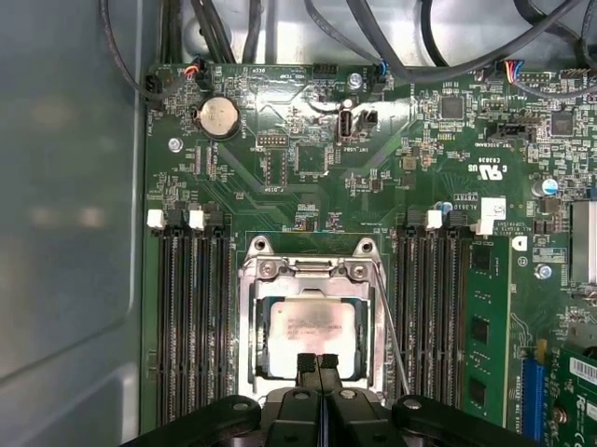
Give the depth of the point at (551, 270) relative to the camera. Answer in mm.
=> Maybe 192 millimetres.
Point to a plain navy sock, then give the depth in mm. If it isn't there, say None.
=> None
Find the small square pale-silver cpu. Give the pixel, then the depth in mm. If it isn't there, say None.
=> (313, 326), 186 millimetres
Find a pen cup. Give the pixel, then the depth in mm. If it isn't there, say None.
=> None
